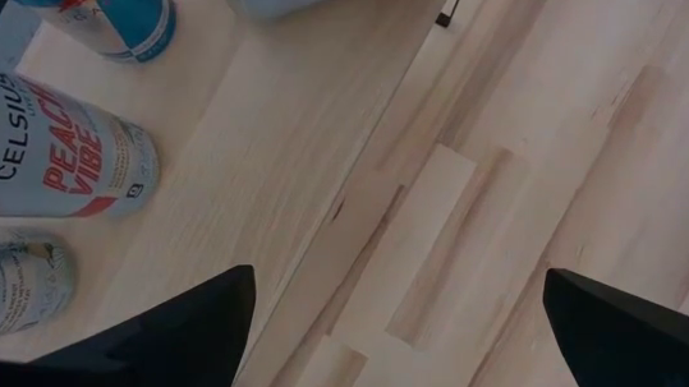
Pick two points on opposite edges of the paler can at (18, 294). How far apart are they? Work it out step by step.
Physical size ≈ 5.0 cm
Endpoints: (18, 229), (18, 330)
Size in the image = 330 - 229 = 101 px
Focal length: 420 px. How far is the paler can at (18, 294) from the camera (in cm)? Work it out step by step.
Distance = focal length × physical size / size in the image = 420 × 5.0 / 101 = 20.8 cm
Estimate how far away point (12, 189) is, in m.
0.140
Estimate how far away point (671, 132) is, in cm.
38.6
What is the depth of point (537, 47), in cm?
38.5
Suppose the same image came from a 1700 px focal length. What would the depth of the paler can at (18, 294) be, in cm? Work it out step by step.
Distance = focal length × physical size / size in the image = 1700 × 5.0 / 101 = 84.2 cm
